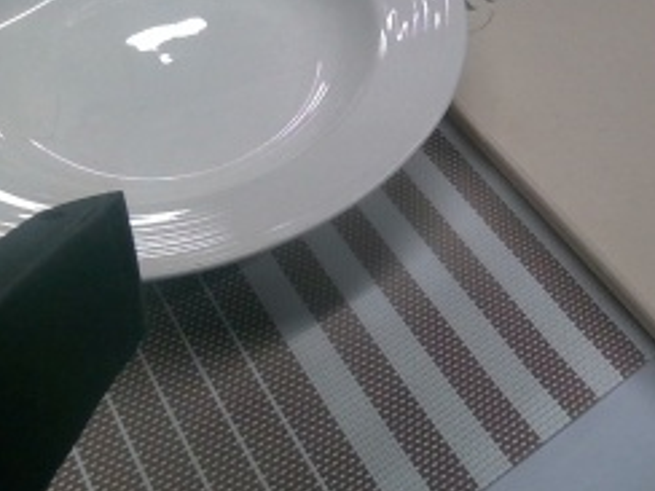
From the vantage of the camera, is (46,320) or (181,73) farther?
(181,73)

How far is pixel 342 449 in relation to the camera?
6.26 inches

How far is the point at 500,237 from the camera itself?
7.60 inches

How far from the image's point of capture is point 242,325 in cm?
17.9

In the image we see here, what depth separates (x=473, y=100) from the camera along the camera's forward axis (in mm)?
222

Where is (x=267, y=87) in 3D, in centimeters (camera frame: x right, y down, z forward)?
(-2.2, -5.8, 22.2)

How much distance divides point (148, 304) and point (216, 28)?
118 millimetres

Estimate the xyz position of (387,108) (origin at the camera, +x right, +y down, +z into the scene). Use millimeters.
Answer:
(19, -43, 184)

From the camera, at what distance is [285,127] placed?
0.211 m

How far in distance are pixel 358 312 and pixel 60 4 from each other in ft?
0.571

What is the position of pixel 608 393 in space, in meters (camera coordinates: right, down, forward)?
(0.084, 0.044, 0.164)

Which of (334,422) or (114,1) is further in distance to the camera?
(114,1)

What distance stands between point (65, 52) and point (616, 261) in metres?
0.213

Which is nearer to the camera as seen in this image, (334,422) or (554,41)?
(334,422)

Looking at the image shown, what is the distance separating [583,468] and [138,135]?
0.179 meters

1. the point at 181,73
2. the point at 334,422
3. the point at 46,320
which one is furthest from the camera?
the point at 181,73

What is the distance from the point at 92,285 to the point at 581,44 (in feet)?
0.749

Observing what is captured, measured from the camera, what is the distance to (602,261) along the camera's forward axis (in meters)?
0.177

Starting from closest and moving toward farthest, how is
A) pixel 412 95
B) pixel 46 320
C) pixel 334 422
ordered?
pixel 46 320, pixel 334 422, pixel 412 95

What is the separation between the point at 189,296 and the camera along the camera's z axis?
0.607 feet

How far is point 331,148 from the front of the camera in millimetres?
177

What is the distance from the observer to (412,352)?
173 mm

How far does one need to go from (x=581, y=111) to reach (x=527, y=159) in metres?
0.035
